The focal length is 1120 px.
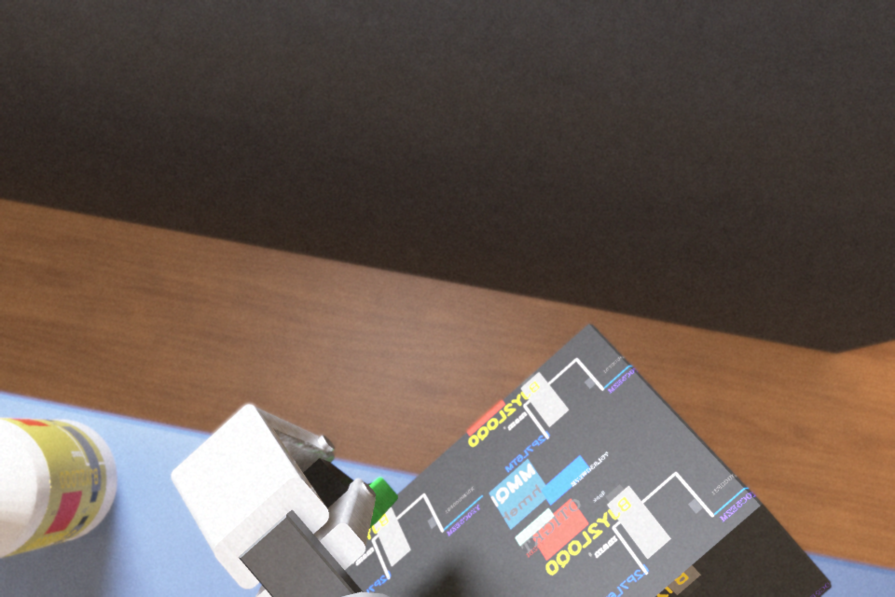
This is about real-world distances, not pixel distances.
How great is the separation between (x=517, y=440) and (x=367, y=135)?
0.41 metres

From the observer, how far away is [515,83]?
0.55 meters

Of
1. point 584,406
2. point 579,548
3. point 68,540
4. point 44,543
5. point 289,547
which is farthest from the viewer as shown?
point 68,540

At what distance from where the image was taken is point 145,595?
21.45 inches

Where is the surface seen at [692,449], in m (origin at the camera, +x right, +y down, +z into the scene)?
(0.062, 0.038, 0.286)

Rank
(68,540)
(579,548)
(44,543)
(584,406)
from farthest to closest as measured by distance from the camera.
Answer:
(68,540), (44,543), (584,406), (579,548)

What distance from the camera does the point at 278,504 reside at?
23.7 cm

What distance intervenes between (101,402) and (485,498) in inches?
45.62

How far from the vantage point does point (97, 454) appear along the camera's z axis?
1.750 ft

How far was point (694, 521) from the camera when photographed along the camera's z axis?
271mm

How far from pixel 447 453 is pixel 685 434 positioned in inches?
3.30

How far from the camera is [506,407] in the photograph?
0.34 meters

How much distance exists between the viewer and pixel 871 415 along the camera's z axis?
134.4 cm

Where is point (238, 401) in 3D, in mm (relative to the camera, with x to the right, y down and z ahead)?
(-258, 127, 1384)

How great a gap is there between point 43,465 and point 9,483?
0.02 metres

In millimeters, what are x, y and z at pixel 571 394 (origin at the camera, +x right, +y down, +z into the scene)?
(36, 28, 328)

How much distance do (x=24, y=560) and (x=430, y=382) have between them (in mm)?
846

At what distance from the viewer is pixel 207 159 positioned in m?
0.90

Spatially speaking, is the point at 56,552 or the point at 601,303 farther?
the point at 601,303

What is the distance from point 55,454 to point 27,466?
0.03 meters

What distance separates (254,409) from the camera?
247 millimetres

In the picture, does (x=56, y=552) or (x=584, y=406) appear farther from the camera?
(x=56, y=552)

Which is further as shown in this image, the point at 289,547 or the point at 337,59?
the point at 337,59
